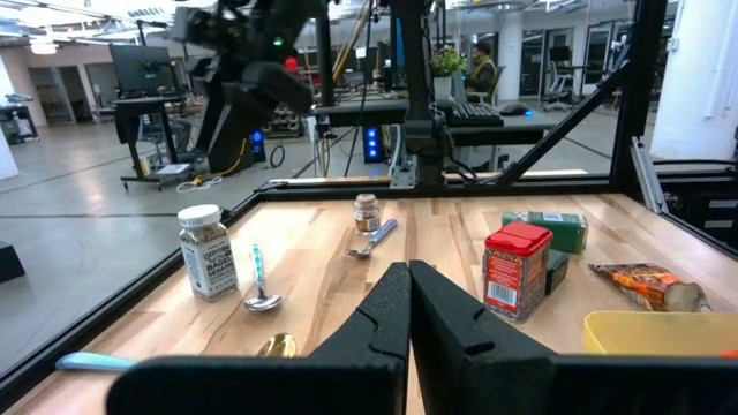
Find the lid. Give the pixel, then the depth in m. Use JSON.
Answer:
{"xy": [520, 238], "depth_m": 0.365}

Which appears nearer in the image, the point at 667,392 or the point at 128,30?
the point at 667,392

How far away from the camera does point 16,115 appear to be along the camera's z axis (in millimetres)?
4949

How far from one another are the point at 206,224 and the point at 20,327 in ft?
7.281

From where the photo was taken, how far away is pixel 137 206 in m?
3.618

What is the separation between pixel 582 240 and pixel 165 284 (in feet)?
1.815

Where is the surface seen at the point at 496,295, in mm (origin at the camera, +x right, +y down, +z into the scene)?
(126, 86, 379)

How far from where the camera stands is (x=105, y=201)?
12.590 ft

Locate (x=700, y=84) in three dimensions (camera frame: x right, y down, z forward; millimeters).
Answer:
(3000, -1156, 3380)

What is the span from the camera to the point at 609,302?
1.286 feet

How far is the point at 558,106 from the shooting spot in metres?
4.519

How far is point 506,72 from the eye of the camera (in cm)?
435.7

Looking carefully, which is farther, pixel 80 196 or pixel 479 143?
pixel 80 196

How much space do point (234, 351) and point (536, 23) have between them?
5009 millimetres

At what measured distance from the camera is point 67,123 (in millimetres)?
5507

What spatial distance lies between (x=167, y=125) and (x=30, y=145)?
2.654 meters

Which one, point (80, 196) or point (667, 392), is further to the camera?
point (80, 196)

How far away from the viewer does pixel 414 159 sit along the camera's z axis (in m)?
0.767
